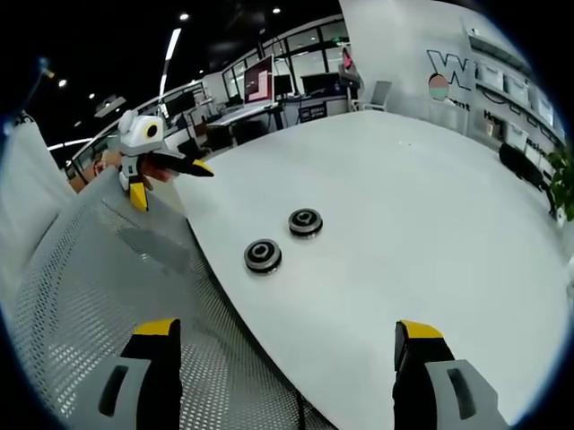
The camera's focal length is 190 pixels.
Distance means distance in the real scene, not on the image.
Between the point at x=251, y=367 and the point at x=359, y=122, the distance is 86.7 cm.
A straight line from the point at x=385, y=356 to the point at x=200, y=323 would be 18.2 cm long.
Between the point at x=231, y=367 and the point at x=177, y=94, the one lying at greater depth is the point at x=177, y=94.
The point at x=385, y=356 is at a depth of 12.1 cm.
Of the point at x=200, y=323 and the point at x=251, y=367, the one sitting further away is the point at x=200, y=323.
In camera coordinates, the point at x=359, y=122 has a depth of 68.1 cm.
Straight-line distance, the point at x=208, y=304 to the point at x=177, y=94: 510.3 cm.
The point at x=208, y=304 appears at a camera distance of 19.4 cm.
